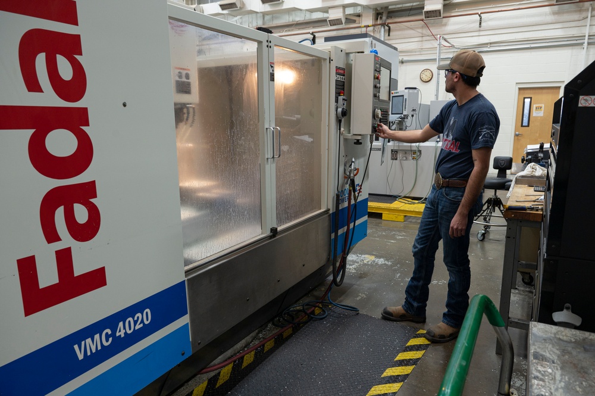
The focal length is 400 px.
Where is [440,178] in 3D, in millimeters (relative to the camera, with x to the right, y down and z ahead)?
(782, -108, 2170)

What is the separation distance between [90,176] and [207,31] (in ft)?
2.85

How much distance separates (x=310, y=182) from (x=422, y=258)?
835mm

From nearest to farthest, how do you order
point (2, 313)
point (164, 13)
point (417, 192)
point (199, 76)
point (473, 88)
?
point (2, 313), point (164, 13), point (199, 76), point (473, 88), point (417, 192)

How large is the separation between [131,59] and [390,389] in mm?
1756

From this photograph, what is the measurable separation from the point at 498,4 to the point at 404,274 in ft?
19.5

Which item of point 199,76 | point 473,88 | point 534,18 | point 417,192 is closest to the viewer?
point 199,76

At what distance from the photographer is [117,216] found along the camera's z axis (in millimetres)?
1234

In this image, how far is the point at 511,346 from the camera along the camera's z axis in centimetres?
124

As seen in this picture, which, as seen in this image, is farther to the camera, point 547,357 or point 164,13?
point 164,13

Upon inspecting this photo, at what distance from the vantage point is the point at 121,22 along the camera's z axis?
1194mm

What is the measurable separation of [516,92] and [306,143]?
6.33 meters

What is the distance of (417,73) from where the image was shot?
7816 millimetres

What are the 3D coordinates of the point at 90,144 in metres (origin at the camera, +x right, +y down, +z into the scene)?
(-0.60, -0.15, 1.14)

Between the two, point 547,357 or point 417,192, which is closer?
point 547,357

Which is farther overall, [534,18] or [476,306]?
[534,18]

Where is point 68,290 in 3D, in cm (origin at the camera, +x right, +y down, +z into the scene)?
(-65, 26, 112)

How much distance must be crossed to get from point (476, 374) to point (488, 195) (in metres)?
4.66

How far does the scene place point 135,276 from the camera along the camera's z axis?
1.32 metres

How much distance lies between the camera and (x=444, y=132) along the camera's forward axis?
2246mm

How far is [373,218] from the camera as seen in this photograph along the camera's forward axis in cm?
506

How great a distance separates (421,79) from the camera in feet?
25.6

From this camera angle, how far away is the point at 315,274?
2924mm
